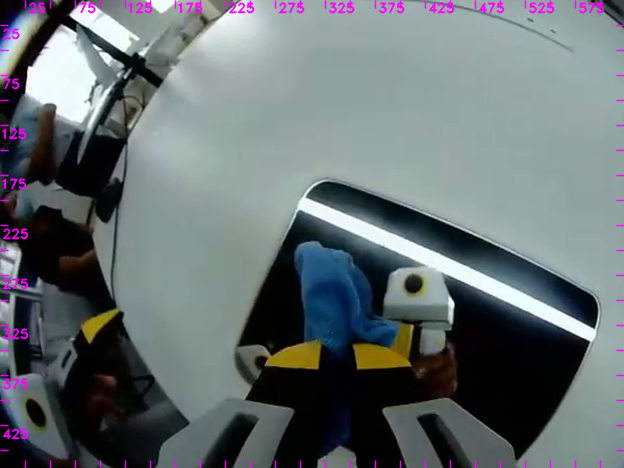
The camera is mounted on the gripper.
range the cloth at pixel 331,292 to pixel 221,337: 12.3 centimetres
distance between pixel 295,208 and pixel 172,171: 19.9 centimetres
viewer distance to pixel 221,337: 17.7 centimetres
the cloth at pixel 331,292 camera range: 11.1 centimetres
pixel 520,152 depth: 11.0 centimetres
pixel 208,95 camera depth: 27.1 centimetres
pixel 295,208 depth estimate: 17.0 centimetres
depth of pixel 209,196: 21.4 centimetres
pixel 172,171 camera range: 25.9 centimetres
